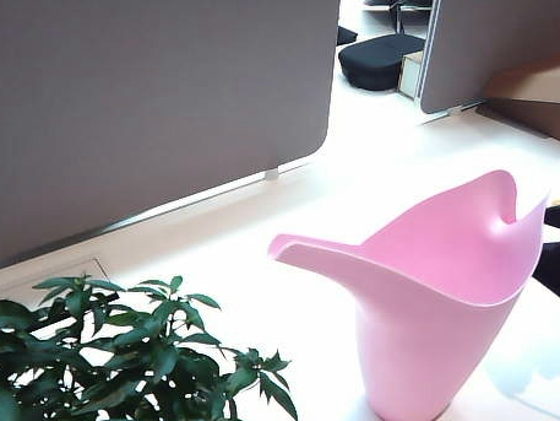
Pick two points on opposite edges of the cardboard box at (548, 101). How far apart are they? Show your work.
Real size ≈ 13.5 cm
Opposite edges: (545, 62), (551, 135)
Apparent size = √((551 - 545)² + (135 - 62)²) = 73 px
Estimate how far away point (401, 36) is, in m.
1.237
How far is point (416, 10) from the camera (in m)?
1.463
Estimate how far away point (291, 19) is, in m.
0.752
